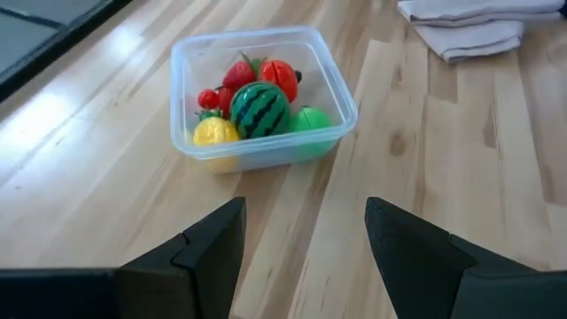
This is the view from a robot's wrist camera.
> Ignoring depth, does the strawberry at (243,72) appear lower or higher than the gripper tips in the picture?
In the picture, the strawberry at (243,72) appears higher than the gripper tips.
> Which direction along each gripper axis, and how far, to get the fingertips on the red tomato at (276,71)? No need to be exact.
Approximately 21 millimetres to the left, 42 millimetres up and 240 millimetres forward.
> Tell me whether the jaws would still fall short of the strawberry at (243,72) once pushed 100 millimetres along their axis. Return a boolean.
True
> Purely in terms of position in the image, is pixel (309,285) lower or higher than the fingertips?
In the image, pixel (309,285) appears lower than the fingertips.
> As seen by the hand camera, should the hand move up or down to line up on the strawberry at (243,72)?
I'd say up.
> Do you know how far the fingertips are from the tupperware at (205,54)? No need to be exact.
About 297 millimetres from the tupperware at (205,54).
